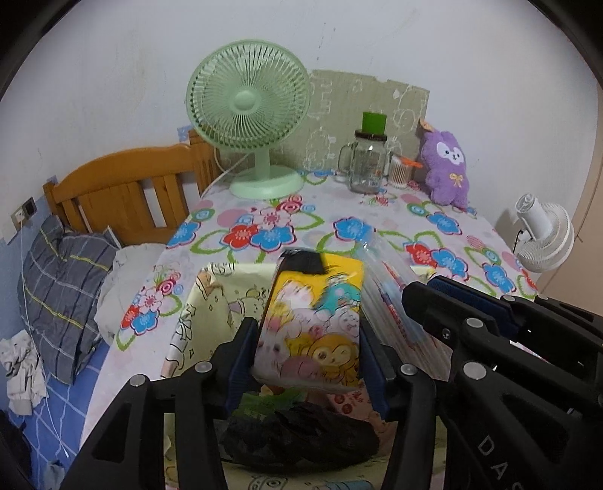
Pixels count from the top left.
Camera-relative depth: does the green fan move closer or farther to get to the yellow cartoon-print tissue pack?
closer
Is the yellow cartoon-print tissue pack under 2 cm across?
no
To drag the yellow cartoon-print tissue pack across to the green fan, does it go up or down in the image?
up
